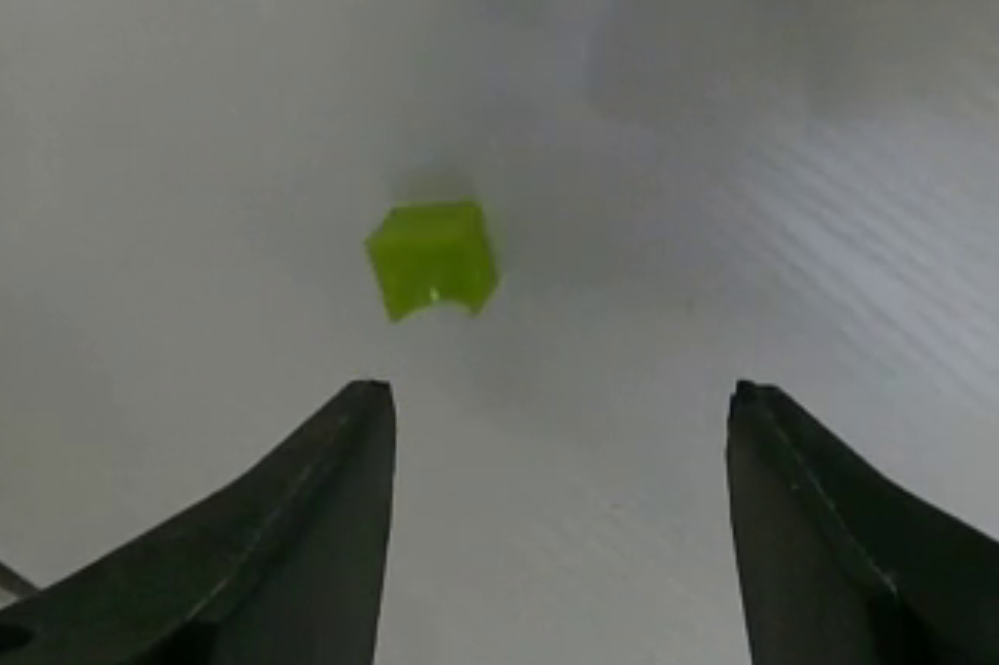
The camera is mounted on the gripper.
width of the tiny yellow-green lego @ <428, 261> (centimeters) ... 2.0
